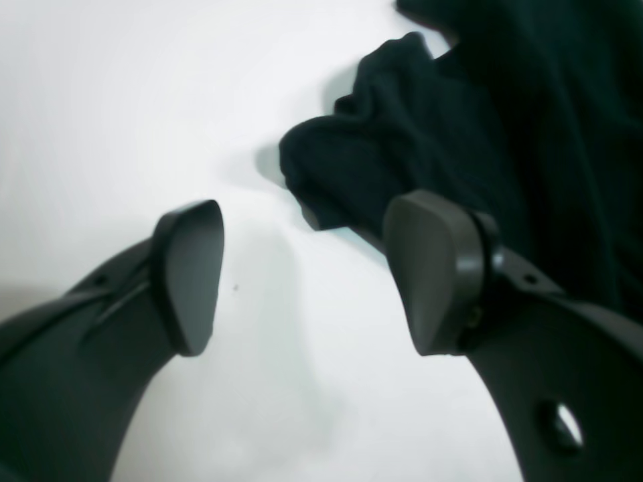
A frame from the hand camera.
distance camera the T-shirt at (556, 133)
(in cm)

About 22.2 centimeters.

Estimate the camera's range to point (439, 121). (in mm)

About 237 millimeters.

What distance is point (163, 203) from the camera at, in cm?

About 20.2 centimeters.

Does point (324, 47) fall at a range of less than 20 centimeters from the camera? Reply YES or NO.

NO.

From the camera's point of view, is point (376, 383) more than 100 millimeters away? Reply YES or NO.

YES.

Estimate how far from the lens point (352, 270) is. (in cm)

About 19.7 centimeters.

